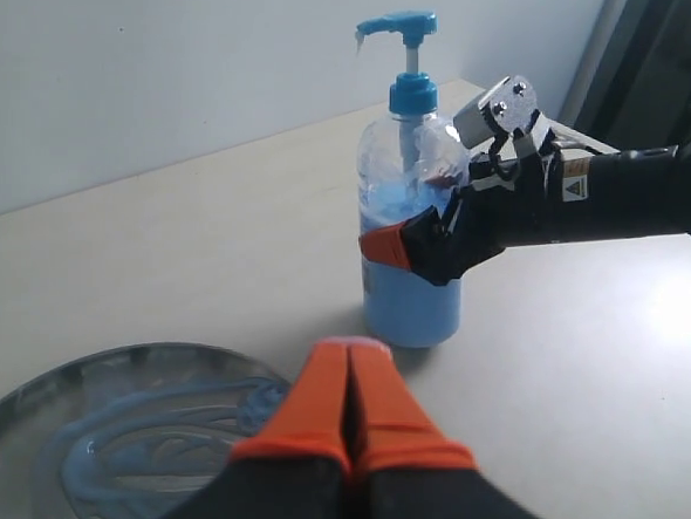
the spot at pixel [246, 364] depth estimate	46.3 cm.
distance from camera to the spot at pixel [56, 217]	59.4 cm.
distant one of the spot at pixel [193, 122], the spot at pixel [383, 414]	The spot at pixel [193, 122].
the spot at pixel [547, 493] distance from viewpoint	42.2 cm.
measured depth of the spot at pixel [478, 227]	38.0 cm.
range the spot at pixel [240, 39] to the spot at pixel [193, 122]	11.1 cm.
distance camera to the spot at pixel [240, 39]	66.2 cm.
